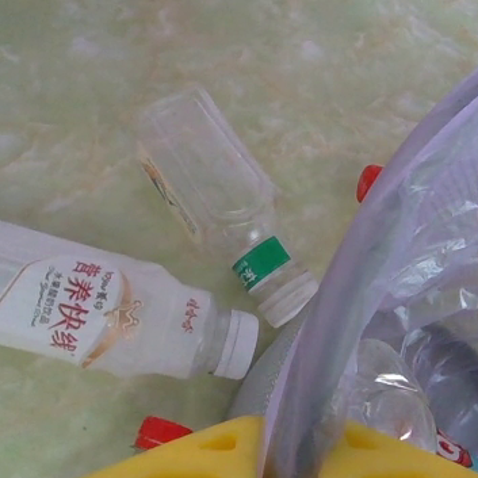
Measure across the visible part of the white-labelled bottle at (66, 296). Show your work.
Real span ≈ 6.3 cm
Opposite edges: (52, 356), (80, 243)
Span in the image = √((80 − 52)² + (356 − 243)²) = 116 px
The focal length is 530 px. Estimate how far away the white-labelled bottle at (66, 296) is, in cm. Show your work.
Distance from the camera = focal length × real span ÷ span in the image = 530 × 6.3 ÷ 116 = 28.8 cm
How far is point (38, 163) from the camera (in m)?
0.362
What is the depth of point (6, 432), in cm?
30.5
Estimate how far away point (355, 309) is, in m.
0.080
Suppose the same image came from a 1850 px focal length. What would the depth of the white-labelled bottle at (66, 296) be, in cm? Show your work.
Distance from the camera = focal length × real span ÷ span in the image = 1850 × 6.3 ÷ 116 = 100.5 cm
